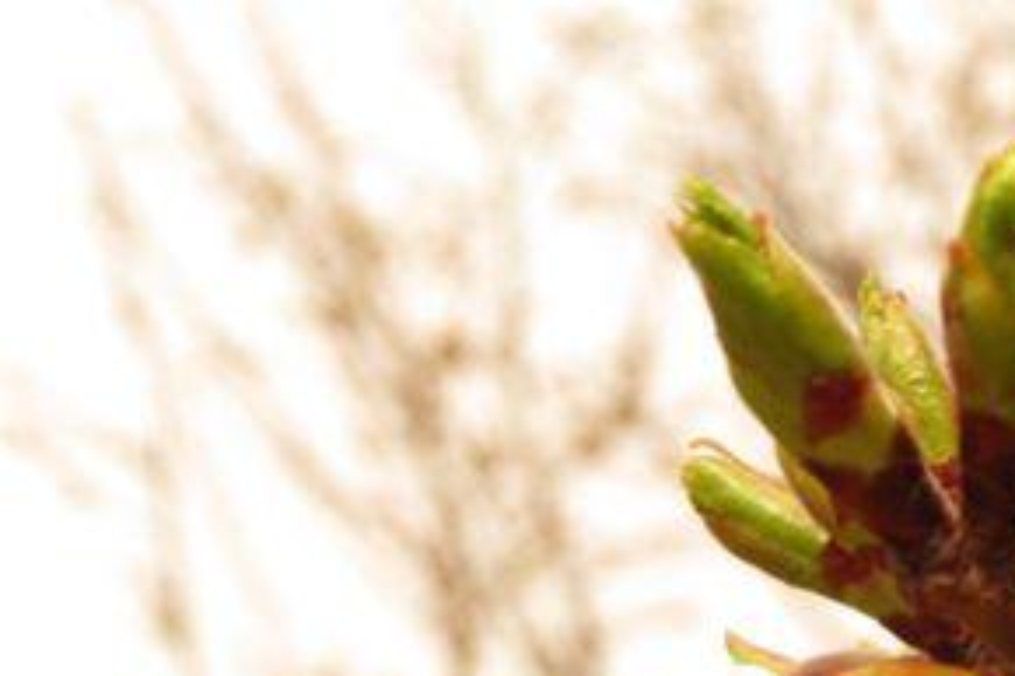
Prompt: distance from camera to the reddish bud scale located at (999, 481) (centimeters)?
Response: The depth of the reddish bud scale located at (999, 481) is 13.7 centimeters.

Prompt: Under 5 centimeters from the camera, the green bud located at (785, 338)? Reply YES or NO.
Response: NO.

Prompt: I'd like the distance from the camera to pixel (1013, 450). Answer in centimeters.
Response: From the lens, pixel (1013, 450) is about 13.6 centimeters away.

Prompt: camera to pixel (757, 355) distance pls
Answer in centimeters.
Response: Along the camera's viewing axis, pixel (757, 355) is 13.0 centimeters out.

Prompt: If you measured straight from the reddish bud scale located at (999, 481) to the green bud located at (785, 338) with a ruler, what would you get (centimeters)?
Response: A string stretched from the reddish bud scale located at (999, 481) to the green bud located at (785, 338) would measure 1.3 centimeters.

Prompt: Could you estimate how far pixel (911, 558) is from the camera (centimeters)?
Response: Relative to the camera, pixel (911, 558) sits at a depth of 13.8 centimeters.

